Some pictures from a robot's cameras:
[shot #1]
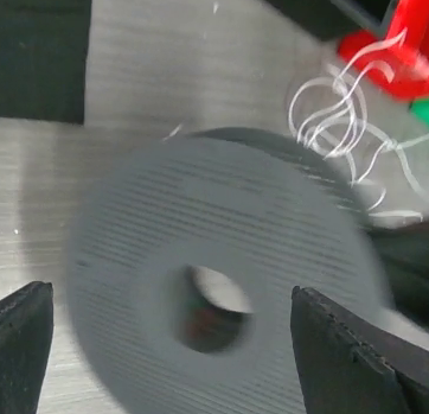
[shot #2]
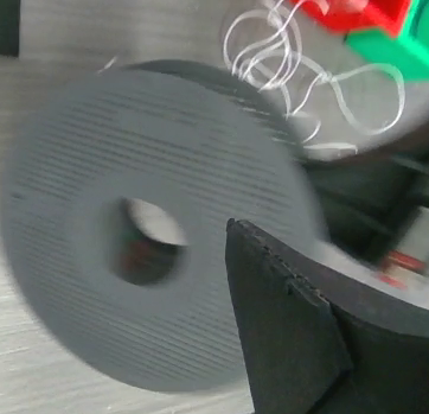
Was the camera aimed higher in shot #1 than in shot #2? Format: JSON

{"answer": "yes"}

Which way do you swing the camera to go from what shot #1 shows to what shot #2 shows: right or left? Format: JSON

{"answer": "right"}

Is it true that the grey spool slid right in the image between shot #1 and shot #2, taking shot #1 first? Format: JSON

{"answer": "no"}

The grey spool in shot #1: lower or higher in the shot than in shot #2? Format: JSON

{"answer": "lower"}

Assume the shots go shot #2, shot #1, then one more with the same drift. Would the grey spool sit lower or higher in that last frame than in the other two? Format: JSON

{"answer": "lower"}

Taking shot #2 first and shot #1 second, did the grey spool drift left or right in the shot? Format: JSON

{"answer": "right"}

